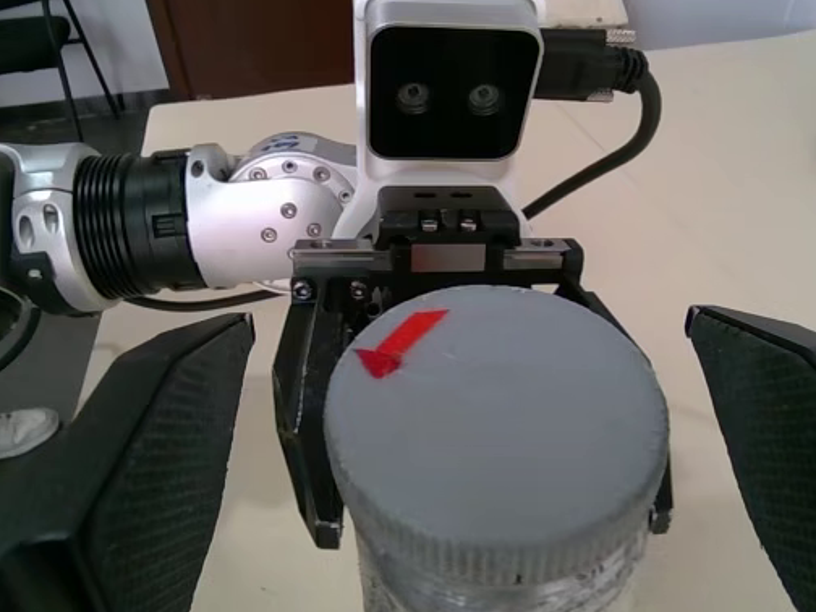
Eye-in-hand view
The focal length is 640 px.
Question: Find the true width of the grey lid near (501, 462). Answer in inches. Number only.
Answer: 1.8

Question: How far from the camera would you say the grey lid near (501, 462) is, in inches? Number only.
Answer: 3.0

